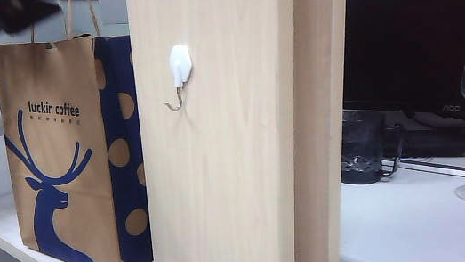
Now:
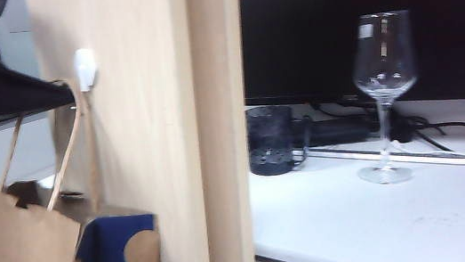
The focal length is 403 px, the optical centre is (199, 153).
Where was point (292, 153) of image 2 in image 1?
[382, 163]
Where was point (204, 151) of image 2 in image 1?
[296, 154]
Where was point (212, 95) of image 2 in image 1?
[309, 97]
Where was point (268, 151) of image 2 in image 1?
[355, 159]
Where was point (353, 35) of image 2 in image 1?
[460, 40]
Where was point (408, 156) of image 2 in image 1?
out of view
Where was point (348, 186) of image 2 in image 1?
[445, 204]
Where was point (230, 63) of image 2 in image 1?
[333, 65]
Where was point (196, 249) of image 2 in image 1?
[281, 253]
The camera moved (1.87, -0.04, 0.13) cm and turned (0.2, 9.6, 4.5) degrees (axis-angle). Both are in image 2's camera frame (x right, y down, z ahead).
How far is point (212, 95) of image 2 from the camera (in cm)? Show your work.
Match in image 1: (309, 97)
Lens distortion: small
Without the rotation = (309, 97) rotated by (-0.2, -9.6, -4.5) degrees = (235, 94)
Shift in x = 235 − 212 = 23 px
Pixels from centre = 235 − 199 = 36 px
Depth = (focal length × move right − pixels from centre × move ahead) / shift = (403 × 1.87 − 36 × 0.13) / 23 = (753.61 − 4.68) / 23 = 748.93 / 23 = 32.6 cm
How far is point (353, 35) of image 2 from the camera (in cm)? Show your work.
Match in image 1: (460, 40)
Lens distortion: small
Without the rotation = (460, 40) rotated by (-0.2, -9.6, -4.5) degrees = (364, 35)
Shift in x = 364 − 353 = 11 px
Pixels from centre = 364 − 199 = 165 px
Depth = (focal length × move right − pixels from centre × move ahead) / shift = (403 × 1.87 − 165 × 0.13) / 11 = (753.61 − 21.45) / 11 = 732.16 / 11 = 66.6 cm
